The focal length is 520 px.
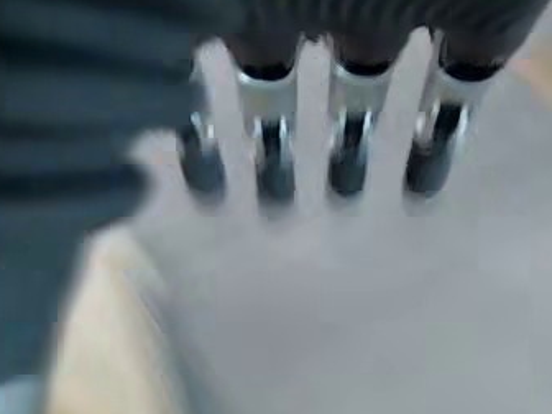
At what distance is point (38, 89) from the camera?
0.06 m

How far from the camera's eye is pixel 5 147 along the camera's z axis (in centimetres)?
5.9

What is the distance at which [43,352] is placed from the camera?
84mm

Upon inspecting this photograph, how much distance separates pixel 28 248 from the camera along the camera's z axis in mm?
68

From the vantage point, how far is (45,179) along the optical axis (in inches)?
2.53

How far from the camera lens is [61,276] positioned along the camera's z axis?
76 mm

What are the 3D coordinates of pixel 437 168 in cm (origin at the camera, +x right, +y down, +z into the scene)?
(5.5, -1.3, 17.8)

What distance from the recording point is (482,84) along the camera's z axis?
0.14m

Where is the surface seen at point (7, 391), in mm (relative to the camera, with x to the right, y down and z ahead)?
(-43, 30, 82)

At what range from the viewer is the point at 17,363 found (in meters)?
0.08

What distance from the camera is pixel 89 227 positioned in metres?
0.07

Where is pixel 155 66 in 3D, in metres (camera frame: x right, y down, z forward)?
(-0.014, -0.017, 0.065)

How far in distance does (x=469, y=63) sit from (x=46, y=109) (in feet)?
0.29
